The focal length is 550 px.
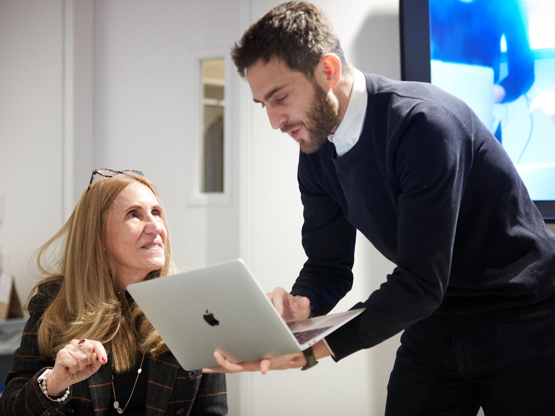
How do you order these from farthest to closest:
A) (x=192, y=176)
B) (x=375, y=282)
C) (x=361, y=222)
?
(x=192, y=176), (x=375, y=282), (x=361, y=222)

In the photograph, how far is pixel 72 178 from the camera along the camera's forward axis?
2.82 meters

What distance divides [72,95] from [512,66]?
209 cm

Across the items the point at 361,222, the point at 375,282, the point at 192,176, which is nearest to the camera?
the point at 361,222

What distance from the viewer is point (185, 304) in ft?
3.26

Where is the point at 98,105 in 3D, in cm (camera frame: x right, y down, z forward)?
(-98, -56, 298)

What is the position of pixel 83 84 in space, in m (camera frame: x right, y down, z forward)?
(-1.02, -0.65, 2.88)

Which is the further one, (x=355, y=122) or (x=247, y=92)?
(x=247, y=92)

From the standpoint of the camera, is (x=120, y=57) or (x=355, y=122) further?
(x=120, y=57)

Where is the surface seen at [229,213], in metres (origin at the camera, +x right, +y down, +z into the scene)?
(-0.24, 0.03, 2.69)

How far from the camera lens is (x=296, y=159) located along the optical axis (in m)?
2.21

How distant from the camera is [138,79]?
114 inches

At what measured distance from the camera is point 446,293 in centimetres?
120

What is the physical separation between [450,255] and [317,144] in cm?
37

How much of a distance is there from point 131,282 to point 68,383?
15.0 inches

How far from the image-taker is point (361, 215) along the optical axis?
4.02 feet

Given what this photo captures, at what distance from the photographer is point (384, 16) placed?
207cm

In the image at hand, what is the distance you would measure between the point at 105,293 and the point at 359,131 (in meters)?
0.81

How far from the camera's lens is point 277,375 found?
221 cm

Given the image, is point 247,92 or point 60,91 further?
point 60,91

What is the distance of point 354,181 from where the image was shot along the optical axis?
119 centimetres

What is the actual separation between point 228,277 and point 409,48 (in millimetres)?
1287

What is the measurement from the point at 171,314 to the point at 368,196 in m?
0.48
